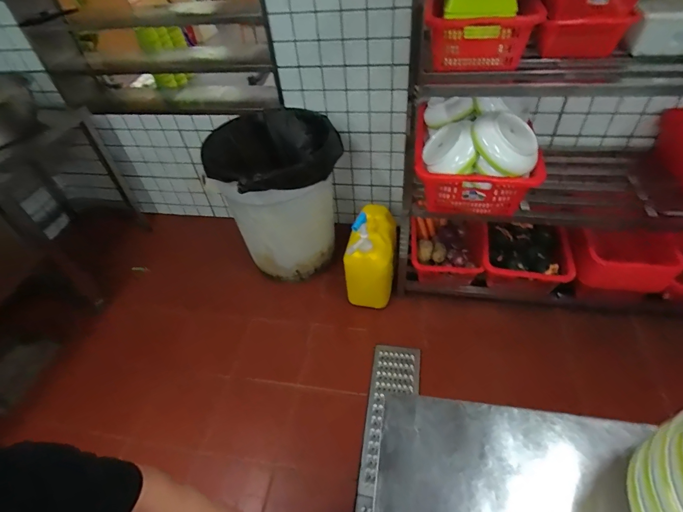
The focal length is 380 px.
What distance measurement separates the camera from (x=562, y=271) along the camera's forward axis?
1.561 metres

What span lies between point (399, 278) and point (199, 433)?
41.92 inches

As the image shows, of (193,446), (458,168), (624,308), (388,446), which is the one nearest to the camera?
(388,446)

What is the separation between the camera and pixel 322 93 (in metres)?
1.608

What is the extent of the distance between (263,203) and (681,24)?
1.369m

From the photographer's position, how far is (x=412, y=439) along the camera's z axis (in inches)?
26.19

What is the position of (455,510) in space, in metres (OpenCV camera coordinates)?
(0.178, 0.397, 0.589)

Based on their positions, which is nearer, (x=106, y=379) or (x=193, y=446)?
(x=193, y=446)

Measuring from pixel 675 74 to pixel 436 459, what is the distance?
1.273m

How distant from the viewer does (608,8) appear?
102.3 cm

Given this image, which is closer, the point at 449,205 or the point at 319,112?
the point at 449,205

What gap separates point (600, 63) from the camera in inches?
44.43

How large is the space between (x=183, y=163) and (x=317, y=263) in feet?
2.810

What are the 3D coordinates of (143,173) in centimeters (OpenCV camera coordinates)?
(-102.1, -42.4, 194.4)

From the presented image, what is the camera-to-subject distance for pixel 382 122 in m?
1.668

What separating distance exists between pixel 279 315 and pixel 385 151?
927mm

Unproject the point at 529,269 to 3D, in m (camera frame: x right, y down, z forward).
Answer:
(0.785, 0.054, 1.575)

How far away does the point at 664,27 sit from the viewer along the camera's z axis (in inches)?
41.06

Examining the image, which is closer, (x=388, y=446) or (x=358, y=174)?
(x=388, y=446)

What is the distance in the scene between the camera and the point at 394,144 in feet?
5.749

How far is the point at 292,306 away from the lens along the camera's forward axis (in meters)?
1.811

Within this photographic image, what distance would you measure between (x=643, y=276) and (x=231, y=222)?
193.9cm

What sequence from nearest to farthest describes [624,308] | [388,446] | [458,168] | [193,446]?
[388,446], [458,168], [193,446], [624,308]
